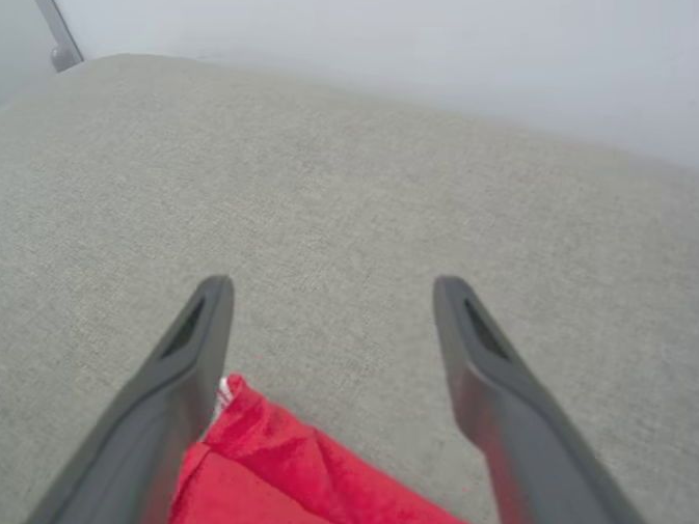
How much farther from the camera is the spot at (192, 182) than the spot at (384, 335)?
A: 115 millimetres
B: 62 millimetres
A
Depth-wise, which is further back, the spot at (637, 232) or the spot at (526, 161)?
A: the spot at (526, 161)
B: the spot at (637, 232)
A
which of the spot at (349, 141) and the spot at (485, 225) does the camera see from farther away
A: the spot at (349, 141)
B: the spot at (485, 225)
A
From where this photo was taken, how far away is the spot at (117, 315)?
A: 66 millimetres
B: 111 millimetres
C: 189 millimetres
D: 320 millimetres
D
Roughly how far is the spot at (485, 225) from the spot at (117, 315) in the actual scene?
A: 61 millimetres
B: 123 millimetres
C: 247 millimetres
C
